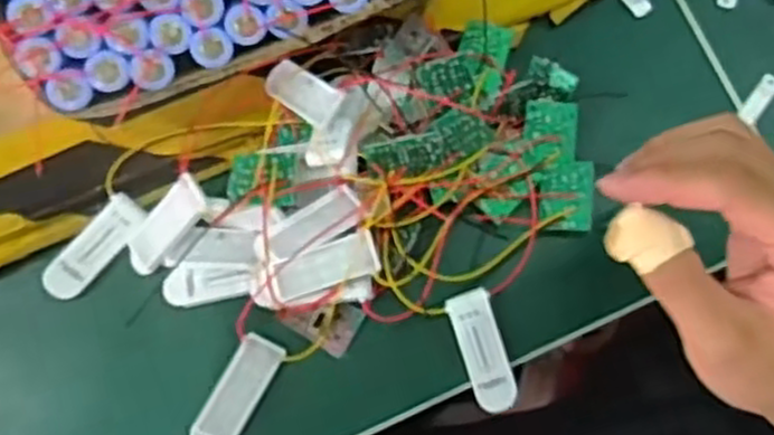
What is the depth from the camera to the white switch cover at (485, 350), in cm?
40.4
